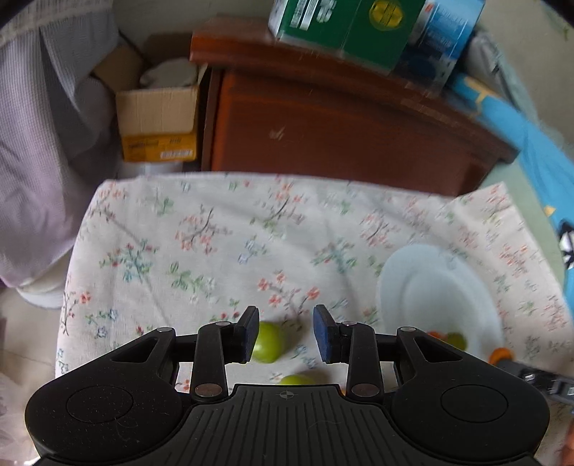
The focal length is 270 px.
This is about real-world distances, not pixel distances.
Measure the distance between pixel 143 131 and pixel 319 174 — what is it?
0.268 m

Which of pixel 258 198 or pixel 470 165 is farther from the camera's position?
pixel 470 165

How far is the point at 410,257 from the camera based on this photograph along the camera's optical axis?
11.32 inches

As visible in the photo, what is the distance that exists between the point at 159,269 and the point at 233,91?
0.174m

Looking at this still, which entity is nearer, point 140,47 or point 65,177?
point 65,177

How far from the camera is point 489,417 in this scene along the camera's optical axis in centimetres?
4.1

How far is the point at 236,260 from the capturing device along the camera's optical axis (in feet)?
0.794

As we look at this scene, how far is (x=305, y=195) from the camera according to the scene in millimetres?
308

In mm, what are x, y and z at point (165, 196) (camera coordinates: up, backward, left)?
(54, -258, 129)

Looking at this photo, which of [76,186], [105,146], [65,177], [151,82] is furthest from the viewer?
[151,82]

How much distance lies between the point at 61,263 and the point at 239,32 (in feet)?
1.510

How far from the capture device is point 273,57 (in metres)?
0.180

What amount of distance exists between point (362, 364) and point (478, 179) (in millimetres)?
451

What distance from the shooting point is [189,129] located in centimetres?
35.0

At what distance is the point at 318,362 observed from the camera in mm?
204

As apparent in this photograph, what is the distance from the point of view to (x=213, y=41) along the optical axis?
16.0 cm

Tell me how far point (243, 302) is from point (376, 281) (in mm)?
140

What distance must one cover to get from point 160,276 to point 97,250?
0.070 m

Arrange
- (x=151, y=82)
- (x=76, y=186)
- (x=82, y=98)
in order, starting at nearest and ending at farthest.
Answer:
(x=82, y=98)
(x=76, y=186)
(x=151, y=82)

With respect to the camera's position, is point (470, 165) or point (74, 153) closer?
point (74, 153)

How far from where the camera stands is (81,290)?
0.176 metres

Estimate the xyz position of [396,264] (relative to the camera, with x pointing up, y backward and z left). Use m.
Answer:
(-0.017, -0.275, -0.117)

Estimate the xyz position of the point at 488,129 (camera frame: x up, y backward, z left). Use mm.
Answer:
(163, -264, -276)
